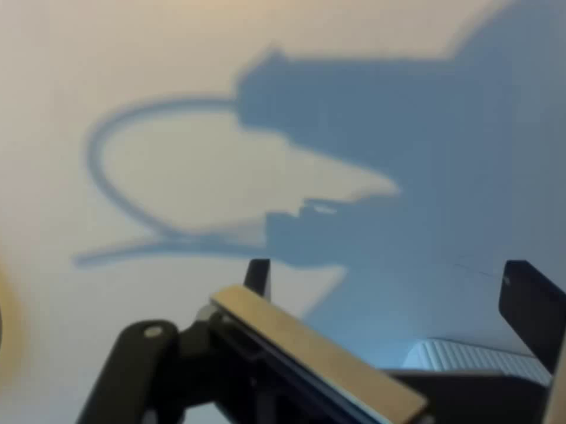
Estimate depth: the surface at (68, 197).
266mm
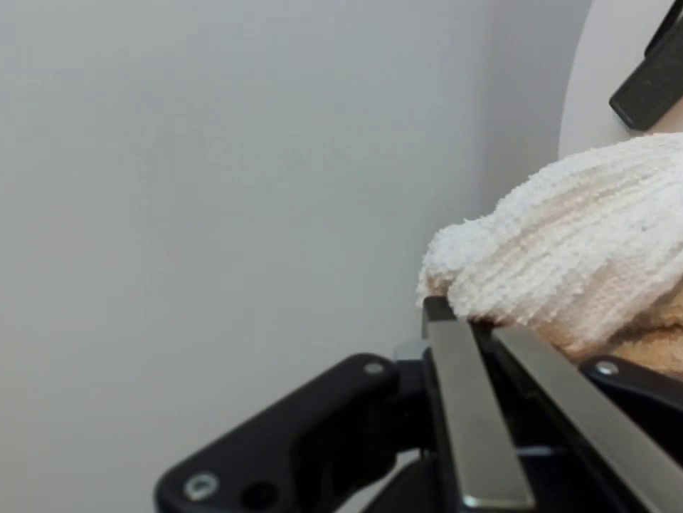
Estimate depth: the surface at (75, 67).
584mm
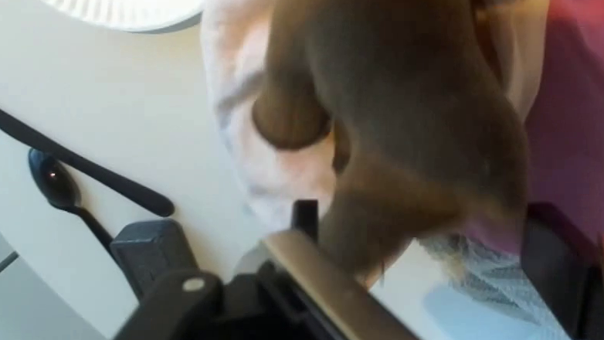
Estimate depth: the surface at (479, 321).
412mm
